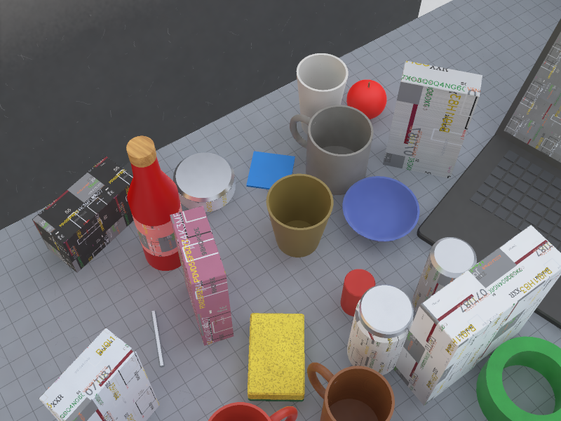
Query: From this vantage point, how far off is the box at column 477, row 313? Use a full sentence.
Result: The camera's distance to the box at column 477, row 313 comes out to 71.7 cm.
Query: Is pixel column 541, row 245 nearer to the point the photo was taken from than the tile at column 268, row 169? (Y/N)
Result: Y
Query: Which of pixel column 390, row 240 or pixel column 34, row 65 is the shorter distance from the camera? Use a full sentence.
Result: Depth-wise, of pixel column 390, row 240 and pixel column 34, row 65, the nearer is pixel column 390, row 240.
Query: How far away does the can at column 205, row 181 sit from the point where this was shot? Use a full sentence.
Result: The can at column 205, row 181 lies at roughly 98.9 cm from the camera.
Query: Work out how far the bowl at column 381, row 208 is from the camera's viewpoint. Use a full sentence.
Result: The distance between the lens and the bowl at column 381, row 208 is 100.4 cm.
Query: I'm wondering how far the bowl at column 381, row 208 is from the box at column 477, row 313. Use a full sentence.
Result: The direct distance between the box at column 477, row 313 and the bowl at column 381, row 208 works out to 31.1 cm.
